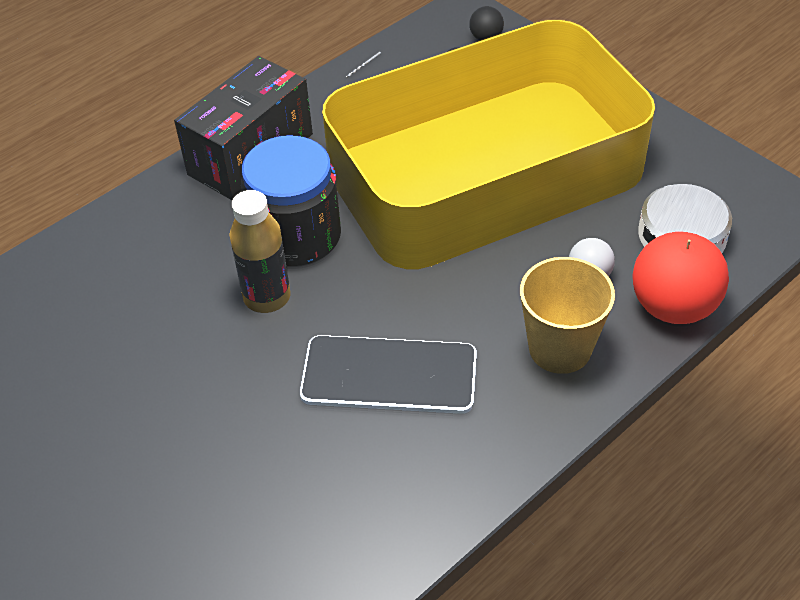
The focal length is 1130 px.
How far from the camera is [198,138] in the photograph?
1116 millimetres

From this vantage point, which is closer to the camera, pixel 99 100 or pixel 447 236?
pixel 447 236

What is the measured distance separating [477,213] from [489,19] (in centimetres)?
32.1

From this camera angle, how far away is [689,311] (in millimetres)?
990

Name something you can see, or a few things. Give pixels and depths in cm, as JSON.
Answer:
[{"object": "ball", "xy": [486, 23], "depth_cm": 128.0}, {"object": "bottle", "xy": [258, 254], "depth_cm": 99.7}]

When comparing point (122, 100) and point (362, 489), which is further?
point (122, 100)

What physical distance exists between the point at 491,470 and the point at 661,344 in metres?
0.21

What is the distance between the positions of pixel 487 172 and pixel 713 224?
23.7cm

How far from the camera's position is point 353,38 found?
255.1 centimetres

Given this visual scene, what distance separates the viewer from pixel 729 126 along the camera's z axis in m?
2.32

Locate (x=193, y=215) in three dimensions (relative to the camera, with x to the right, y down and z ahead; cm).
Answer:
(-20.9, -8.6, 114.4)

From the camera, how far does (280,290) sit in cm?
104.5

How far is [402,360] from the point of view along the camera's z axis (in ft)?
3.31

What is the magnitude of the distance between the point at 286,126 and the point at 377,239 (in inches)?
6.95

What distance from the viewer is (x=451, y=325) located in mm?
1042

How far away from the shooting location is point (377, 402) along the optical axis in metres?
0.98

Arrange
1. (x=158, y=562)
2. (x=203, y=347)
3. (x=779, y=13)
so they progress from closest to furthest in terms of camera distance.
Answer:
(x=158, y=562), (x=203, y=347), (x=779, y=13)

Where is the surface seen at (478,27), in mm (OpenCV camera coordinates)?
(89, -310, 1285)
